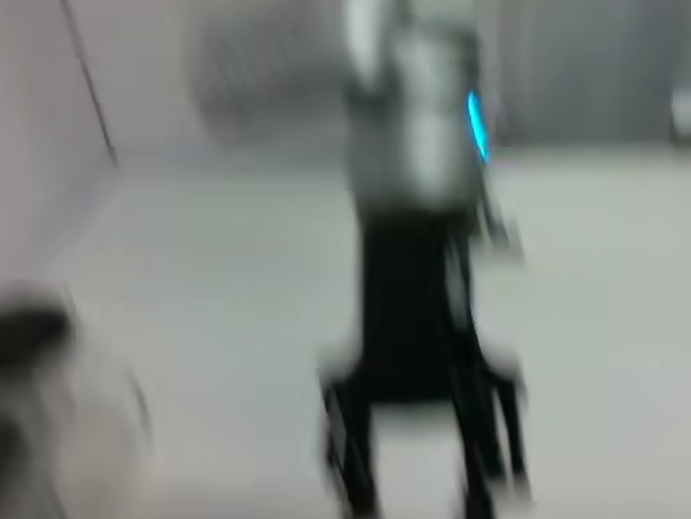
**Question:** The surface at (456, 471) — depth?
**Answer:** 48.7 cm

**Question:** Report the depth value at the surface at (647, 379).
**Answer:** 53.0 cm

**Question:** Please verify whether the lens is less than 100 cm from the surface at (589, 245).
**Answer:** yep

